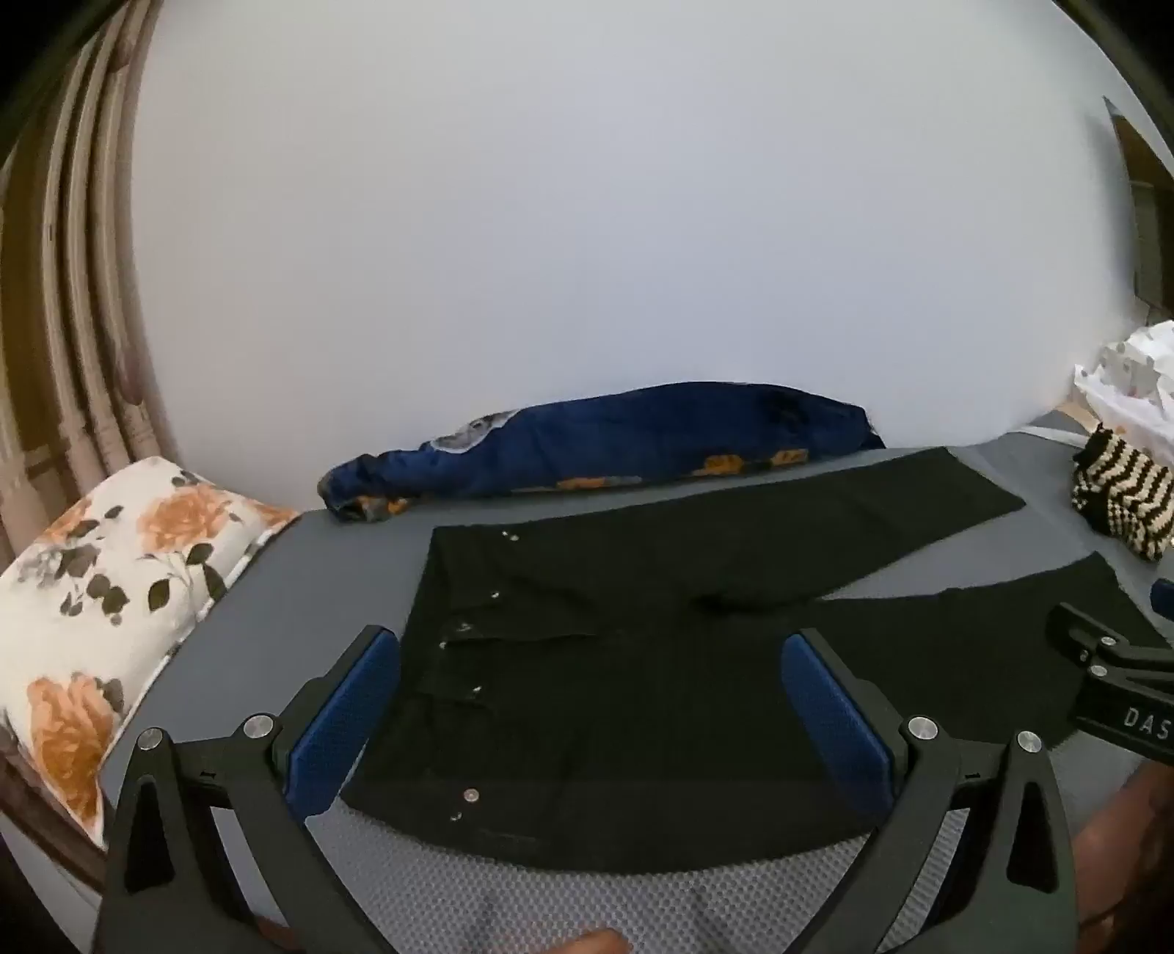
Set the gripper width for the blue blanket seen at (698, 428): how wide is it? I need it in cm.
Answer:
11.8 centimeters
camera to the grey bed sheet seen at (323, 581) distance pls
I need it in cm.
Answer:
49.1 centimeters
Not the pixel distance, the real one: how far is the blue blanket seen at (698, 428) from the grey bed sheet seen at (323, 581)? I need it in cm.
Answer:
52.1 centimeters
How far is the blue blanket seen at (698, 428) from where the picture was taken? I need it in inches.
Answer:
22.4 inches
